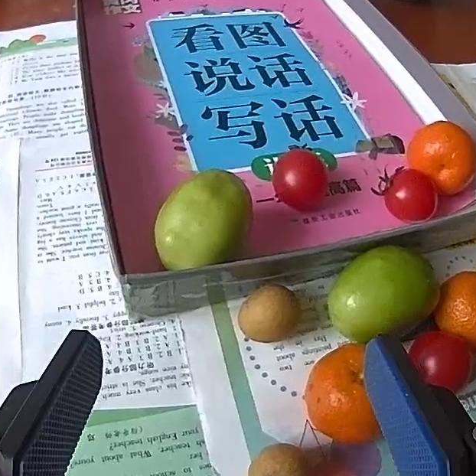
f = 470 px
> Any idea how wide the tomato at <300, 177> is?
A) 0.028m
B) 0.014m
A
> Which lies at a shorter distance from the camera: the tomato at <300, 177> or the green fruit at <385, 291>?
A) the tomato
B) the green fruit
B
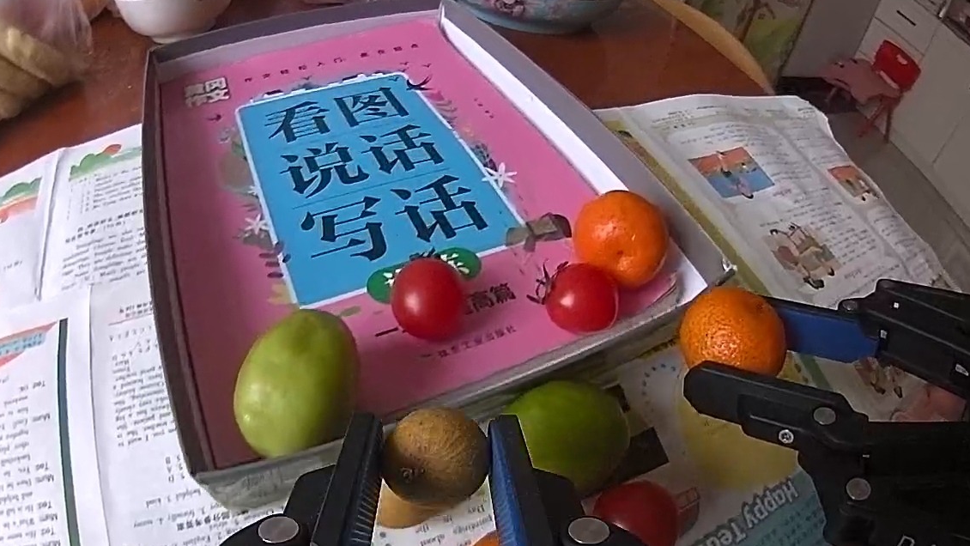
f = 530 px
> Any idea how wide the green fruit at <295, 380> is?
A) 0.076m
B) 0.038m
B
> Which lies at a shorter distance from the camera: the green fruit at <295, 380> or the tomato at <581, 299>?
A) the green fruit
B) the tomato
A
